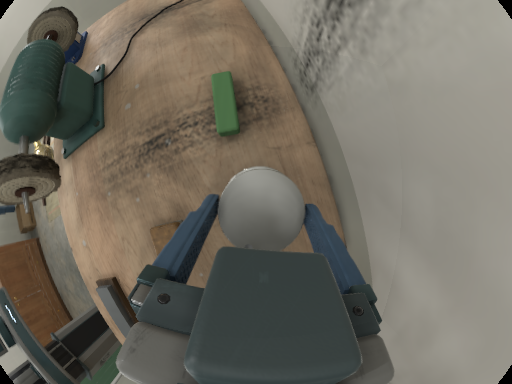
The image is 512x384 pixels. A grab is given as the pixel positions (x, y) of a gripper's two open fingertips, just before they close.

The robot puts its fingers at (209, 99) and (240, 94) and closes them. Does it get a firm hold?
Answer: Yes

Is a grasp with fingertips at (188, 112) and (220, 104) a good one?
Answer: No

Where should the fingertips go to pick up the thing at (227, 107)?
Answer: [[209, 108], [243, 102]]

